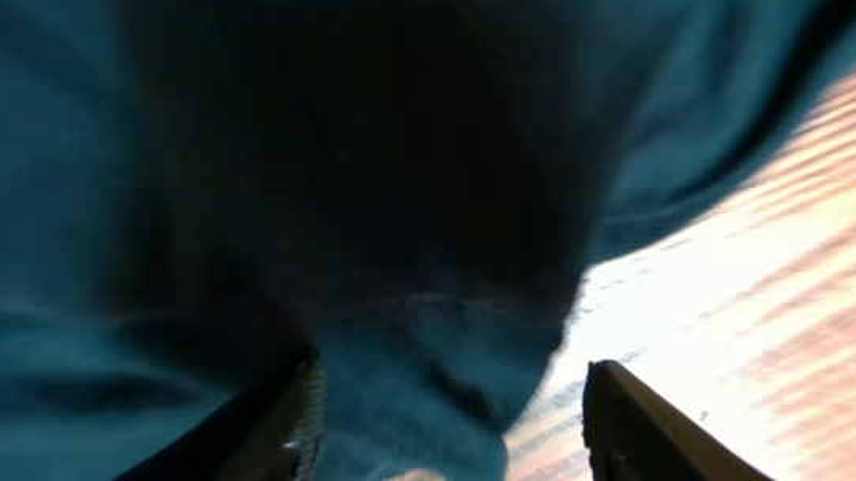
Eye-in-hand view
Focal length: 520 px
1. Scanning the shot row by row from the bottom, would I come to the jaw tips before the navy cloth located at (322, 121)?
yes
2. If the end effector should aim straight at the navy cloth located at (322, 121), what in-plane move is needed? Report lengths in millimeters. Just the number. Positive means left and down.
(23, -43)
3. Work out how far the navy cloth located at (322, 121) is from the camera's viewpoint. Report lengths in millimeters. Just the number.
93
